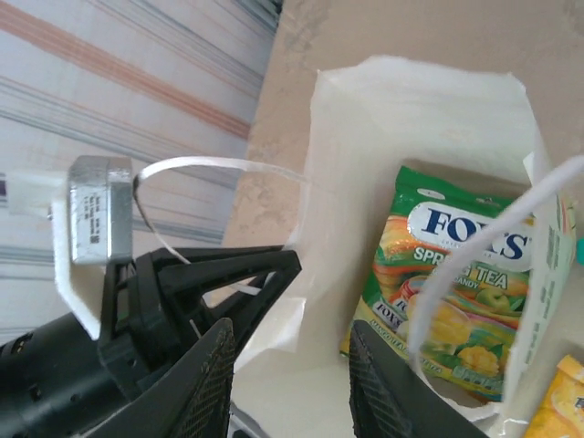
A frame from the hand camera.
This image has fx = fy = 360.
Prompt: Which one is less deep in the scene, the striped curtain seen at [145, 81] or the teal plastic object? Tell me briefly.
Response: The closer one is the teal plastic object.

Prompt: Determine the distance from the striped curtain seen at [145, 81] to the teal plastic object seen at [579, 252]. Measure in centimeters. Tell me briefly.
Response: Straight line: 61.3 centimeters.

